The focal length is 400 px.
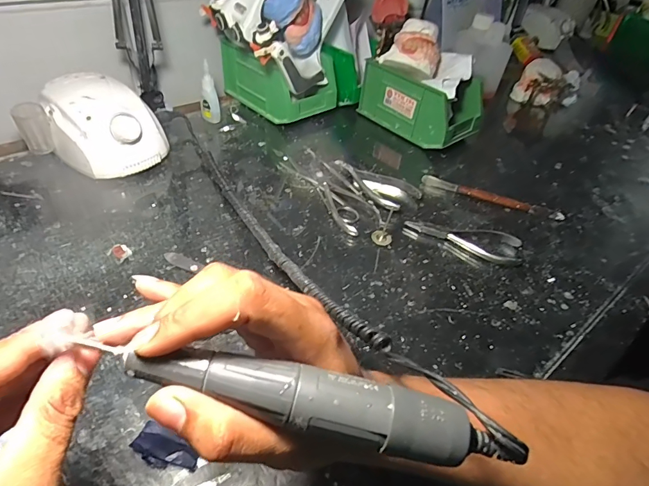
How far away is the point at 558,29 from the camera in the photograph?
1044 mm

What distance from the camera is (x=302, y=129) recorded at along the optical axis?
607 millimetres

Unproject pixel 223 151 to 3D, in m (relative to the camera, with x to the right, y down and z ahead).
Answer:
(-0.138, -0.125, 0.545)

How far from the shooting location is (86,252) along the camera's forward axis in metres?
0.385

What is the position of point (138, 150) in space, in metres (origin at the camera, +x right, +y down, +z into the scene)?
(-0.217, -0.108, 0.464)

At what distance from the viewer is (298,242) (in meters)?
0.425

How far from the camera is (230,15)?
0.517 meters

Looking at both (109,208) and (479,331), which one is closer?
(479,331)

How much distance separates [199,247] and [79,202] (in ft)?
0.499

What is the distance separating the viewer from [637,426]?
0.794ft

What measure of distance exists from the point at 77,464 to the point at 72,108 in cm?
36.4

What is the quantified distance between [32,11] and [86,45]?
0.064 metres

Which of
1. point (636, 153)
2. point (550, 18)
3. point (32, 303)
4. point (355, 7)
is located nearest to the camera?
point (32, 303)

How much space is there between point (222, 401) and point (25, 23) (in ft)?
1.804

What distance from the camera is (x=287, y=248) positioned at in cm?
41.8

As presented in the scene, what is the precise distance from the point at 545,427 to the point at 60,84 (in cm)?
58.3

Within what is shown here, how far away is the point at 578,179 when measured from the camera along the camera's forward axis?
0.572 meters

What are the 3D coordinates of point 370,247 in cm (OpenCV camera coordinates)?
(5.0, 0.4, 43.2)

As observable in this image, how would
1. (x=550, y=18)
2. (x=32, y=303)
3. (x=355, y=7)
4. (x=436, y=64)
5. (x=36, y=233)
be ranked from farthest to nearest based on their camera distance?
(x=550, y=18) > (x=355, y=7) > (x=436, y=64) > (x=36, y=233) > (x=32, y=303)

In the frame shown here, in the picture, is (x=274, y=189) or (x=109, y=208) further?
(x=274, y=189)

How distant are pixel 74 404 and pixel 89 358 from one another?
0.064 feet

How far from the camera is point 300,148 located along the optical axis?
563mm

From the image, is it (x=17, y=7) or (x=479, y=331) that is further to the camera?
(x=17, y=7)
